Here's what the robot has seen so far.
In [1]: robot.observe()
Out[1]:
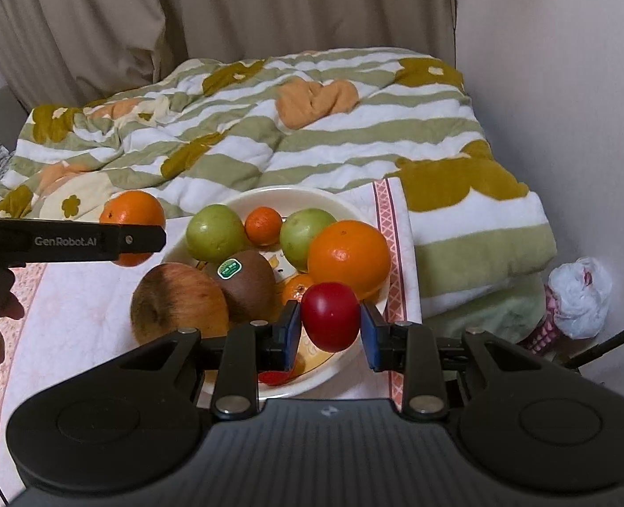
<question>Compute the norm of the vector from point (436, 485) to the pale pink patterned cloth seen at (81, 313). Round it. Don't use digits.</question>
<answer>Thirty-nine centimetres.</answer>
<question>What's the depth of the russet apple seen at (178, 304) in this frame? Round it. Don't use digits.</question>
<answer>Nineteen centimetres.</answer>
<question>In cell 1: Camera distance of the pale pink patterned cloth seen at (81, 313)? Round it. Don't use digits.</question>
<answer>Thirty-one centimetres.</answer>
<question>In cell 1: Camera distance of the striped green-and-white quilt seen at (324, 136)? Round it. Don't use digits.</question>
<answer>Seventy-four centimetres.</answer>
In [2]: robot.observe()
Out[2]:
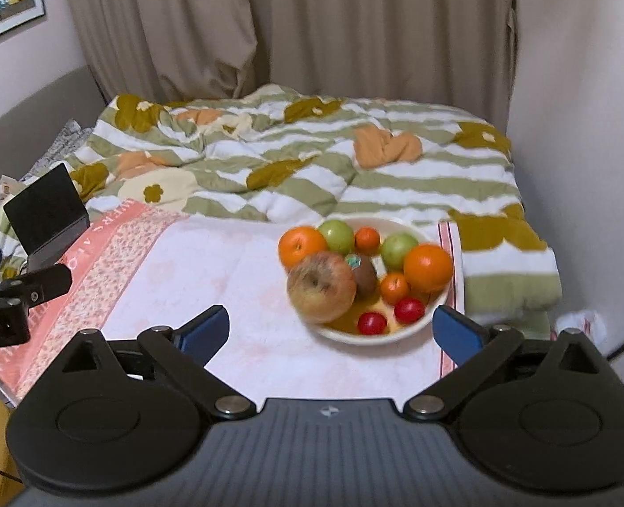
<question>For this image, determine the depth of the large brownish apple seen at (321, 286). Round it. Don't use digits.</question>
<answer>Thirty-two centimetres.</answer>
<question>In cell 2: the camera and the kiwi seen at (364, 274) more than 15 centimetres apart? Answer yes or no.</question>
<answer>Yes.</answer>
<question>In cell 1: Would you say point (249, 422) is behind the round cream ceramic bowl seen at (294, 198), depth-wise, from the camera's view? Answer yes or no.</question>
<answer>No.</answer>
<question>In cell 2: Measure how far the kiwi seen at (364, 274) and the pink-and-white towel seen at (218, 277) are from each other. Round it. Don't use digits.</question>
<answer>Twenty-one centimetres.</answer>
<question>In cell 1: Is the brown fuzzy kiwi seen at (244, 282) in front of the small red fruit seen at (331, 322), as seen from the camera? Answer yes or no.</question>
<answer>No.</answer>
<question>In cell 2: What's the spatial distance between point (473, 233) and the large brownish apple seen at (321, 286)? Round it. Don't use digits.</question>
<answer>Forty-one centimetres.</answer>
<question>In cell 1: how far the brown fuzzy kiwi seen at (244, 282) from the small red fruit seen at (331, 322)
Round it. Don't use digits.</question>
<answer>Twelve centimetres.</answer>
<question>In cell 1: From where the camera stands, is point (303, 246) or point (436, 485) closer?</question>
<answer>Point (436, 485).</answer>
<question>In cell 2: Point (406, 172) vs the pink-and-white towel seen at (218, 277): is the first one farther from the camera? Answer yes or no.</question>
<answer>Yes.</answer>
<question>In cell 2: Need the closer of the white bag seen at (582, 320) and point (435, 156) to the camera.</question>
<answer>The white bag seen at (582, 320).</answer>
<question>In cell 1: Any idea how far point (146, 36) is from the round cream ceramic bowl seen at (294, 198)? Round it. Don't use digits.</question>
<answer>One hundred twenty centimetres.</answer>
